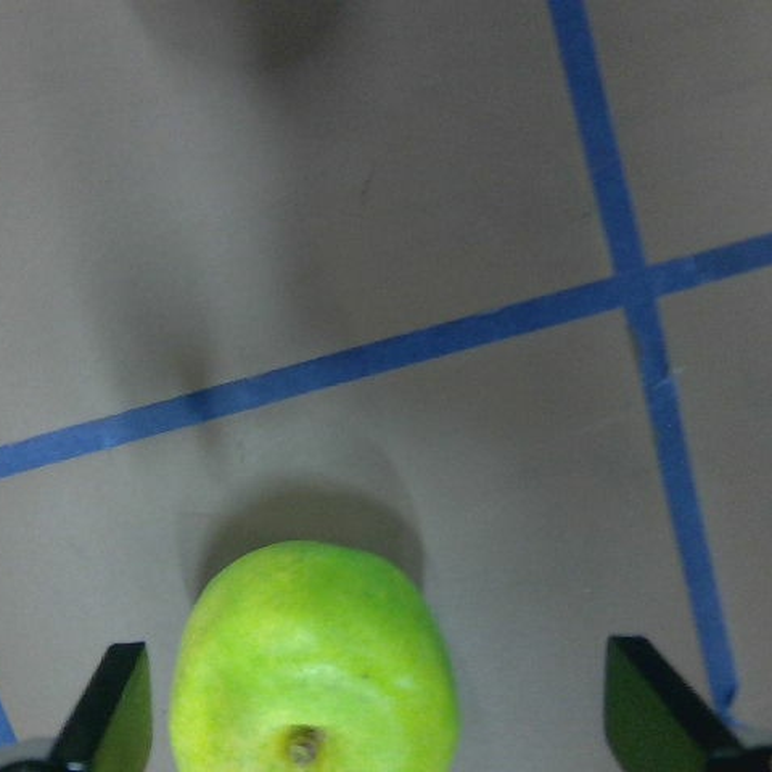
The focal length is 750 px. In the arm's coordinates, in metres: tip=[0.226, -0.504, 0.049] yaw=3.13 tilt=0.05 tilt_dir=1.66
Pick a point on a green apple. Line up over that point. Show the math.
Green apple: at (316, 668)
Going straight down, the gripper lands at: (362, 587)
Offset right in the picture ≈ -0.013 m
Offset up in the picture ≈ -0.013 m
Picture right, in the arm's axes = (cos(yaw), sin(yaw)) = (cos(3.13), sin(3.13)) = (-1.000, 0.012)
Picture up, in the arm's axes = (-sin(yaw), cos(yaw)) = (-0.012, -1.000)
Move = offset right × picture right + offset up × picture up = -0.013 × (-1.000, 0.012) + (-0.013) × (-0.012, -1.000) = (0.013, 0.013) m
New position = tip + move = (0.226, -0.504) + (0.013, 0.013) = (0.239, -0.491) m
Distance to move = √(0.013² + 0.013²) = 0.018 m
Lined up already (within 0.02 m)? 0.018 < 0.02, so yes
